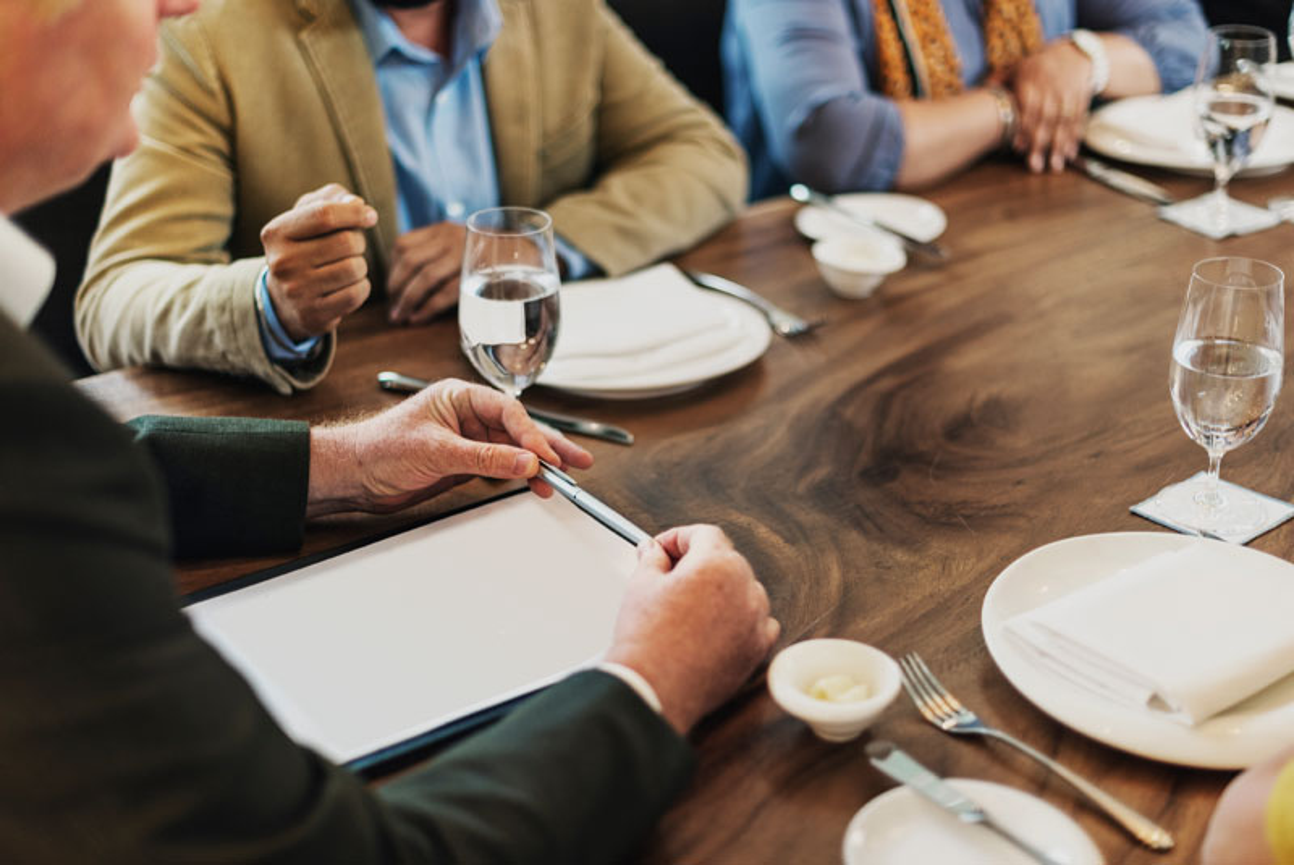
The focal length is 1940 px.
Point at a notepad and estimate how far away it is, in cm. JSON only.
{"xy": [422, 623], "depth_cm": 122.8}
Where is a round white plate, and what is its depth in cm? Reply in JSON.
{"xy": [681, 372], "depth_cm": 153.7}
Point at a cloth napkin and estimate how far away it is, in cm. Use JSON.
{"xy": [638, 327], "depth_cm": 159.4}
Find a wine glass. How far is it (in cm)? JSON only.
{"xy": [1225, 380], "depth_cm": 129.1}
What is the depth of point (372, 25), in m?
1.847
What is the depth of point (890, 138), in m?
2.044
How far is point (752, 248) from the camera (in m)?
1.840
